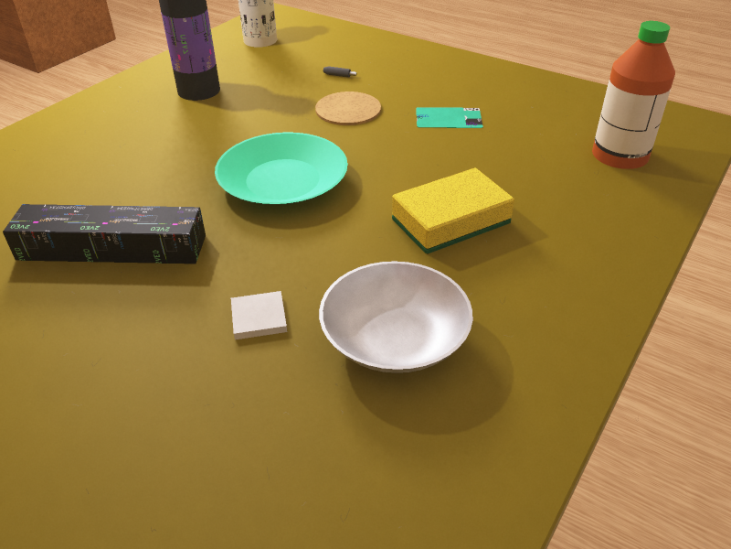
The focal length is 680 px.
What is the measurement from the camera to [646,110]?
30.07 inches

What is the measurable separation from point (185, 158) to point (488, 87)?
0.438 metres

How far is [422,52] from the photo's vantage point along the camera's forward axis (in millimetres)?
1070

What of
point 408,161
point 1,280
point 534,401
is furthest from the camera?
point 408,161

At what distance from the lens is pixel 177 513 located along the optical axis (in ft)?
1.588

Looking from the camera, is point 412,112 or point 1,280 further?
point 412,112

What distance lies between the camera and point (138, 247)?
0.677 meters

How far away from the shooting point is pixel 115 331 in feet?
2.031

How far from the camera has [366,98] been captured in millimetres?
947

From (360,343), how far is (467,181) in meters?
0.241

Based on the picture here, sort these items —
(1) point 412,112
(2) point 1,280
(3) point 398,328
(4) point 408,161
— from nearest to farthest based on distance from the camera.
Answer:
(3) point 398,328 < (2) point 1,280 < (4) point 408,161 < (1) point 412,112

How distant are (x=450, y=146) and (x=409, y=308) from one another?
30.1cm

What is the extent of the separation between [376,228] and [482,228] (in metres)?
0.111

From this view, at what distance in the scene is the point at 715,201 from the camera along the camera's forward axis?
2.110 m

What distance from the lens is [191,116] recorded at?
920 millimetres

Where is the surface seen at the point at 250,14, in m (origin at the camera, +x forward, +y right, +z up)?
(1.056, -0.177, 0.402)

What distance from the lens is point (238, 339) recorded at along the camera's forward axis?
0.611 metres

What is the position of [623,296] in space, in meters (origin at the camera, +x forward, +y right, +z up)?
(0.648, 0.245, -0.021)

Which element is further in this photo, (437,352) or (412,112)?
(412,112)

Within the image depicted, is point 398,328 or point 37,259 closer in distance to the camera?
point 398,328

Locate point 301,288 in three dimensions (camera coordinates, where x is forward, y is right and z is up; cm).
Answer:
(66.1, -6.1, -1.4)

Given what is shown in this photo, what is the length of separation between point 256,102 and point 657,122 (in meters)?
0.518

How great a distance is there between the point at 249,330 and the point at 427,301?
163 millimetres
